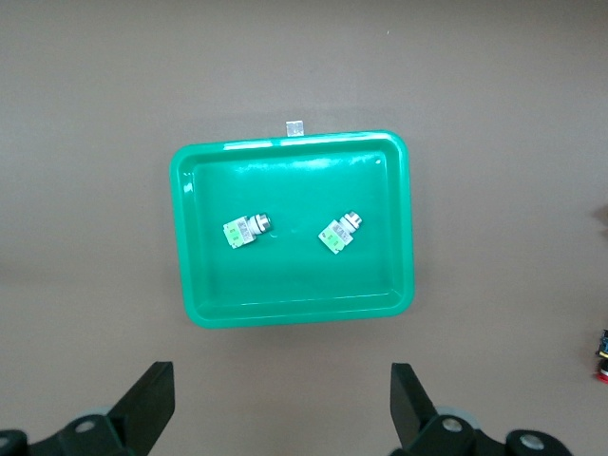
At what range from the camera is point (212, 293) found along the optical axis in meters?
0.558

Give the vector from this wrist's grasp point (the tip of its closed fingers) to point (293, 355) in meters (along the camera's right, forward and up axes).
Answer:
(-0.011, 0.405, -0.129)

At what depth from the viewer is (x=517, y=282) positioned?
0.556 metres

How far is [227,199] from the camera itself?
541mm

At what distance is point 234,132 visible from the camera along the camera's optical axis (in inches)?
20.84

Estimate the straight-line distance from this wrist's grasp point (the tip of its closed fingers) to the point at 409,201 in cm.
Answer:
39.7

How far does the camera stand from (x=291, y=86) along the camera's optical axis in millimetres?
521

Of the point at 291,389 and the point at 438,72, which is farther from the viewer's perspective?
the point at 291,389

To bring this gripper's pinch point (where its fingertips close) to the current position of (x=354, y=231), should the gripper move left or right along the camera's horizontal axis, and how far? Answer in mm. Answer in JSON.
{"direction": "right", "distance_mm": 81}

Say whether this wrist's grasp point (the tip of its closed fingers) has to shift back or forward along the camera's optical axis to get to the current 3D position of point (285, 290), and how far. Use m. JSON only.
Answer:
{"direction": "forward", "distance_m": 0.393}

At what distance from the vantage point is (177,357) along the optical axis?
0.570 meters

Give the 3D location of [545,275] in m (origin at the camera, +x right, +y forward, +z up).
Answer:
(0.363, 0.555, -0.067)

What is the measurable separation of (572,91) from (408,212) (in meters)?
0.293

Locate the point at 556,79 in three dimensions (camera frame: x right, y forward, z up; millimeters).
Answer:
(355, 519, 218)

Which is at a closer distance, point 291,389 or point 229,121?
point 229,121

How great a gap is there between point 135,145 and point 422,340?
1.702 feet

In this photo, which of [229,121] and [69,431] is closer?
[69,431]

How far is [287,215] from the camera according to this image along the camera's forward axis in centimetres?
54.4

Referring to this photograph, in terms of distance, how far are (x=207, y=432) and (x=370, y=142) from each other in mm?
515

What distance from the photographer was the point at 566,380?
1.888 feet

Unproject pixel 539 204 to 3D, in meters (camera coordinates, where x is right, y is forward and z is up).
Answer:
(0.344, 0.541, 0.041)

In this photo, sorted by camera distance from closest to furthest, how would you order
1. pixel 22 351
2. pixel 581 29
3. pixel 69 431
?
pixel 69 431, pixel 581 29, pixel 22 351

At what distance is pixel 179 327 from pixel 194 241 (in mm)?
139

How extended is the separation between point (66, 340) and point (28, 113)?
1.126ft

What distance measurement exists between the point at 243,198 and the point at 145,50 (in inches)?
9.74

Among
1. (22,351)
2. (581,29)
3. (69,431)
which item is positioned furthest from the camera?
(22,351)

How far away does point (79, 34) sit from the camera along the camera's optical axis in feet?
1.682
